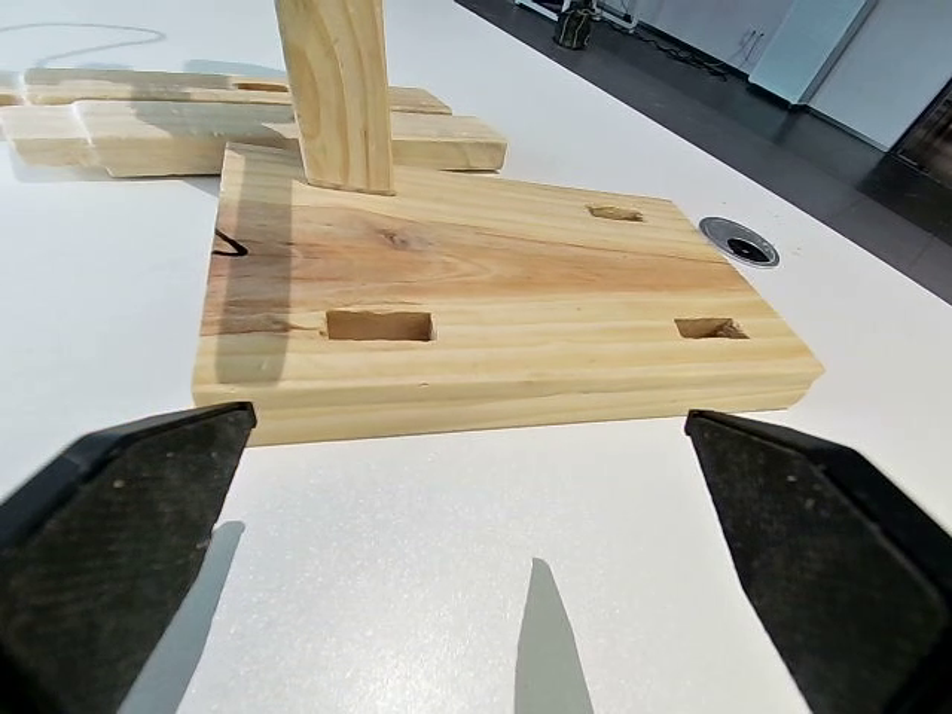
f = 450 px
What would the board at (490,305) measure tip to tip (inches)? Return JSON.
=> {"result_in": 9.2}
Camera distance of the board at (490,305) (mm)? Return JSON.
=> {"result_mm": 162}
